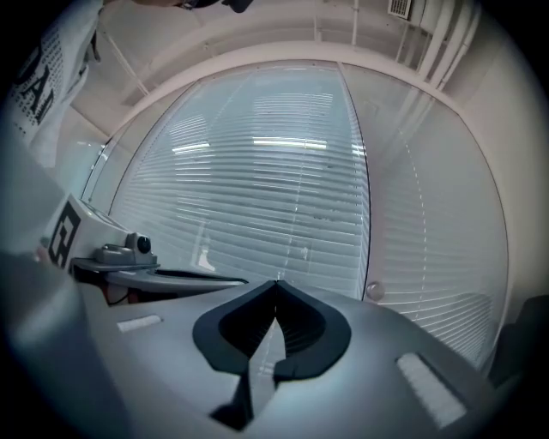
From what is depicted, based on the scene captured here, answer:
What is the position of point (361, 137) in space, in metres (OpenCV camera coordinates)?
(0.244, -0.226, 0.294)

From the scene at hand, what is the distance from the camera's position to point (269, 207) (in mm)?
286

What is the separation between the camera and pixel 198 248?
0.284 meters

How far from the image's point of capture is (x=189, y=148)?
396 mm

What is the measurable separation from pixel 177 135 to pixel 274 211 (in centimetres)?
60.2

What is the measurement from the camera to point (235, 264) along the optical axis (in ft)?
0.856

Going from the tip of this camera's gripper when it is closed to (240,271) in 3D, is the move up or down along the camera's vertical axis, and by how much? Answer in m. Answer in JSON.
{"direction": "down", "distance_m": 0.061}

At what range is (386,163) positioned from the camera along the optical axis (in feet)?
0.862

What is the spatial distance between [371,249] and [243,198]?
299 mm

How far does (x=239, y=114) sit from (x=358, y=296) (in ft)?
2.113

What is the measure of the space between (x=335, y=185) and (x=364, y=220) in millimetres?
99

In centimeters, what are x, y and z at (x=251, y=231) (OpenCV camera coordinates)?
(-5.1, 3.0, 27.8)

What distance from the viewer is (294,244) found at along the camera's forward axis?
256 millimetres

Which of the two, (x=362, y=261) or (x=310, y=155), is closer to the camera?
(x=362, y=261)

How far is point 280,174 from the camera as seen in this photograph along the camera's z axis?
305 millimetres

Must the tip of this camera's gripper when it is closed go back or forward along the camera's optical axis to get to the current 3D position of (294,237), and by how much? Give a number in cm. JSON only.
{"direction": "forward", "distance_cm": 15.4}

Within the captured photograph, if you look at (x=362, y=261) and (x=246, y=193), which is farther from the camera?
(x=246, y=193)

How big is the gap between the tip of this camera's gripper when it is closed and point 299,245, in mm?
158

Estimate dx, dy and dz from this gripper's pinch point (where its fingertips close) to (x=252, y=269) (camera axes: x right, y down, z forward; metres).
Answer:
(-0.040, 0.055, 0.147)

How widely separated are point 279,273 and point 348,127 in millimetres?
441

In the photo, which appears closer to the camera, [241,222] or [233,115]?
[241,222]

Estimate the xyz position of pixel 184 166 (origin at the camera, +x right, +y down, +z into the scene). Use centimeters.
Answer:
(-30.7, -17.1, 37.2)

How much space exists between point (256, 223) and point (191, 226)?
17.7cm

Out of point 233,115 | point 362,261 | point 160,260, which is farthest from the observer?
point 233,115

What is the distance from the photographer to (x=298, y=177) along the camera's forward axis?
0.297 metres

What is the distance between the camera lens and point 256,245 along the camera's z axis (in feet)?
0.877

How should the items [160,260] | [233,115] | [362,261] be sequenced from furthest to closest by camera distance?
[233,115] → [160,260] → [362,261]
